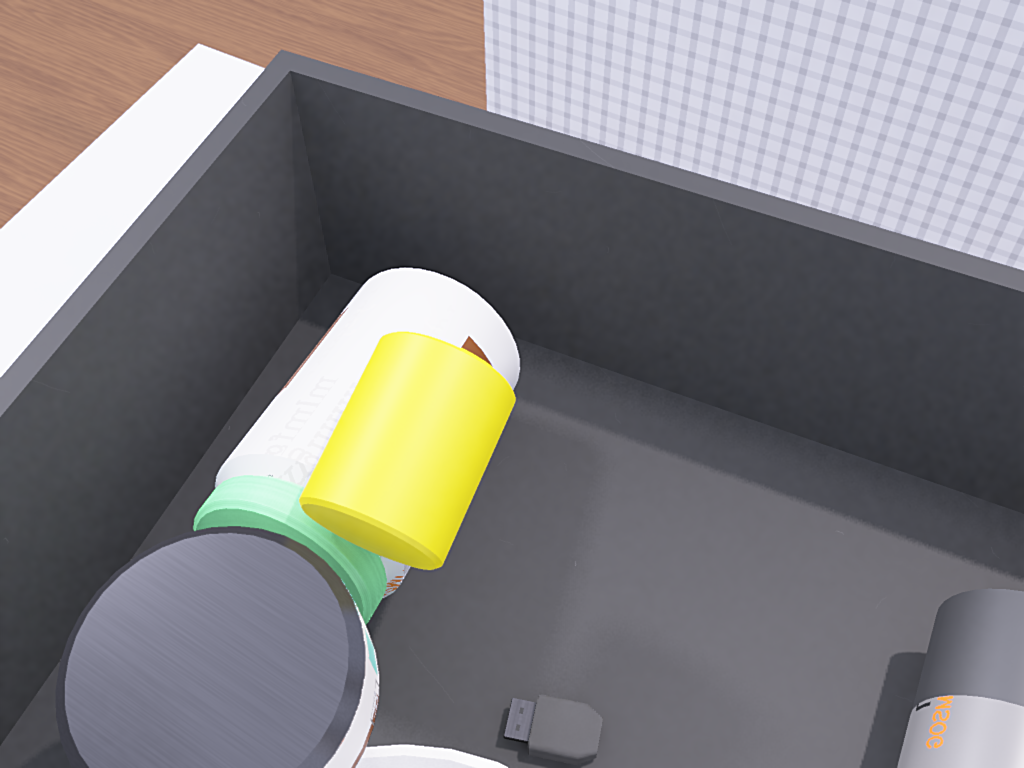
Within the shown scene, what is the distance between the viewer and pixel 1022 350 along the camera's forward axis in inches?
15.71

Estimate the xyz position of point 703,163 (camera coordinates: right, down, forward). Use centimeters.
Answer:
(16.0, -18.4, 98.3)

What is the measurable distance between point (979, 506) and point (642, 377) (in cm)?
14.4

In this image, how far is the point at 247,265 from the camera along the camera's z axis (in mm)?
465

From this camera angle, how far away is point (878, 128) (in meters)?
0.872

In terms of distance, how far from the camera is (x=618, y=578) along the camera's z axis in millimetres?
450

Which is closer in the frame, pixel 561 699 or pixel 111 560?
pixel 561 699

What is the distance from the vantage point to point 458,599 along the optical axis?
44.5 cm

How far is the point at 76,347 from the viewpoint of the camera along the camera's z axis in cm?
37.8

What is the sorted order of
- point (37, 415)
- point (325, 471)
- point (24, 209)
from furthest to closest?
point (24, 209)
point (37, 415)
point (325, 471)

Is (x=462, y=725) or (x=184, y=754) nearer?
(x=184, y=754)

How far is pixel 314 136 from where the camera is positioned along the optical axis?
469mm

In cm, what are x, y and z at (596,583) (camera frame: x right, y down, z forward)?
(3.2, 7.6, 44.9)

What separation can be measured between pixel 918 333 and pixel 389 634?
22.0cm

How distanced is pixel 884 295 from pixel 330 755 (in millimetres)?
239

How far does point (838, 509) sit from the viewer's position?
18.38 inches

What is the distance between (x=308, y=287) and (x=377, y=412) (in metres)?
0.195
